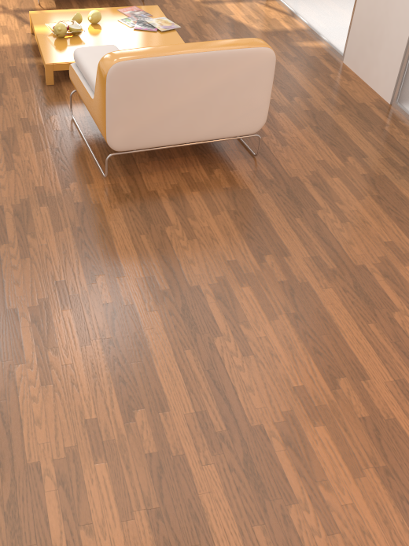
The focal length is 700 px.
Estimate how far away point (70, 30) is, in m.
4.886
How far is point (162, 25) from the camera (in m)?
5.099
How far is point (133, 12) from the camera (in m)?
5.287
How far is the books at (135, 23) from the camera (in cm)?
516.2
